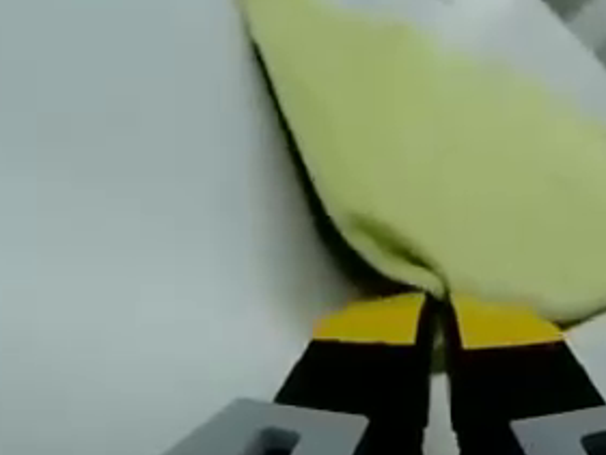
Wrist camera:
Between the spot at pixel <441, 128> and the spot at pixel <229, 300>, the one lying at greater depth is the spot at pixel <441, 128>.
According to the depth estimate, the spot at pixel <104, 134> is 14.1 cm from the camera.
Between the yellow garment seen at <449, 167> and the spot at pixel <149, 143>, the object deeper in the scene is the yellow garment seen at <449, 167>.
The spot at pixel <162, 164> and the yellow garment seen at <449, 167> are 13.1 cm apart.
